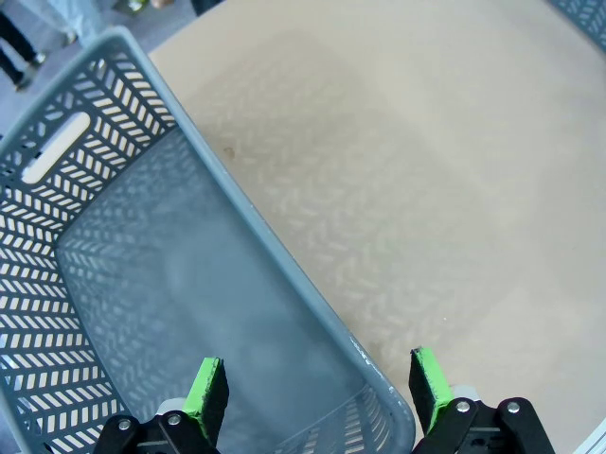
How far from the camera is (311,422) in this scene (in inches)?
8.97

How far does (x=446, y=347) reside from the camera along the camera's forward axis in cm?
22.7

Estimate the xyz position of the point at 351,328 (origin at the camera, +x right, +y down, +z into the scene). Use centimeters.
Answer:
(3.7, 7.4, 24.2)

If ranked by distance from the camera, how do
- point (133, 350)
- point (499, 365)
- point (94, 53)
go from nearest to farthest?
point (94, 53) < point (499, 365) < point (133, 350)

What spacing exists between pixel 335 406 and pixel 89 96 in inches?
11.76

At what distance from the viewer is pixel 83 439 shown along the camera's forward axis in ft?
0.638

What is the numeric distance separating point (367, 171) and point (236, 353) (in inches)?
6.87

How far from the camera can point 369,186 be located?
0.862 feet

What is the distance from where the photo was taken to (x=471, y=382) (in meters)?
0.217

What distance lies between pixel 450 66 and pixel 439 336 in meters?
0.234

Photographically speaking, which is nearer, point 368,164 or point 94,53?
point 94,53

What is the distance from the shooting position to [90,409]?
22.3 cm

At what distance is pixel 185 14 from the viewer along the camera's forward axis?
1.534 meters

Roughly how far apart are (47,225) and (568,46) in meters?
0.591

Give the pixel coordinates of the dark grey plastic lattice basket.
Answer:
(234, 208)

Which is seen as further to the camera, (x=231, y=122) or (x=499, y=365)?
(x=231, y=122)

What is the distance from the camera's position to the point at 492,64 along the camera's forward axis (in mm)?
265

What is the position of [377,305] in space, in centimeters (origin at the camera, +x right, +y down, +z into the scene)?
(5.5, 5.7, 24.3)
